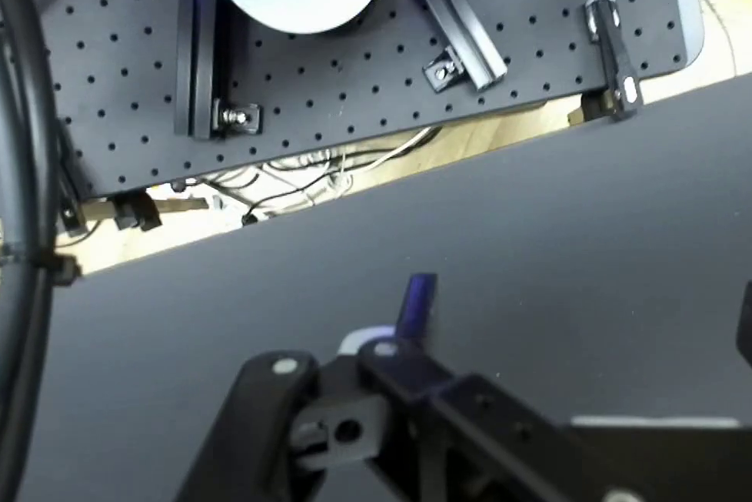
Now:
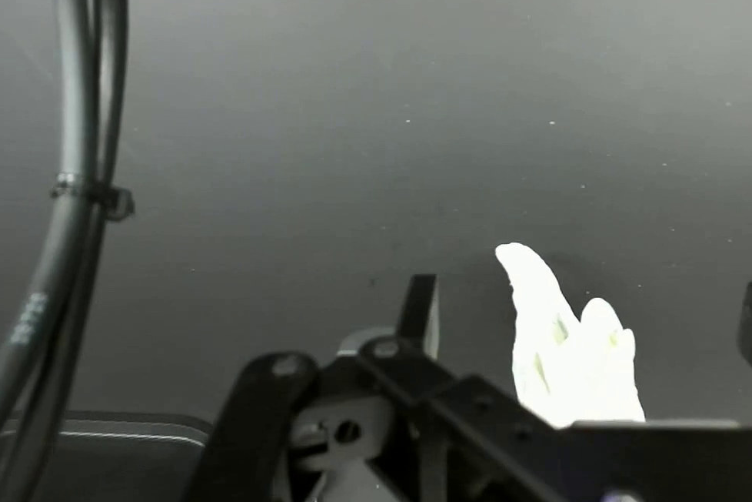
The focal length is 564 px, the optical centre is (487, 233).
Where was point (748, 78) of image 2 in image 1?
[637, 288]
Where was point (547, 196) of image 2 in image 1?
hidden
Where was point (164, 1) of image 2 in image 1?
[148, 395]
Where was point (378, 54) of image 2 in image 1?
hidden
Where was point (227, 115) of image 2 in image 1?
hidden
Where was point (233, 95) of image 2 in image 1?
hidden
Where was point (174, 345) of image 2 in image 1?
out of view
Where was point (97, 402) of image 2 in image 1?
out of view
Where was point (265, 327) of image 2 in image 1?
out of view
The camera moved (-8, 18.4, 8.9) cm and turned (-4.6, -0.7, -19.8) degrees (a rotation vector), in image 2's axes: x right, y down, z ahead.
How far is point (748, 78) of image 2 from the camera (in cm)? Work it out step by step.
Same point in image 1: (637, 288)
Lens distortion: small
Corrected for the turn = (637, 288) rotated by (4.6, 0.7, 19.8) degrees = (623, 292)
Shift in y = 292 - 78 = 214 px
Pixels from centre = 292 - 233 = 59 px
Depth = (focal length · move down - pixels from centre · move ahead) / shift = (564 · 18.4 - 59 · 8.9) / 214 = (10377.6 - 525.1) / 214 = 9852.5 / 214 = 46.0 cm
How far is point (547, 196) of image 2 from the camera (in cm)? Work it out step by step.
Same point in image 1: hidden, so can't triangulate
Depth by eye ≈ 48.6 cm
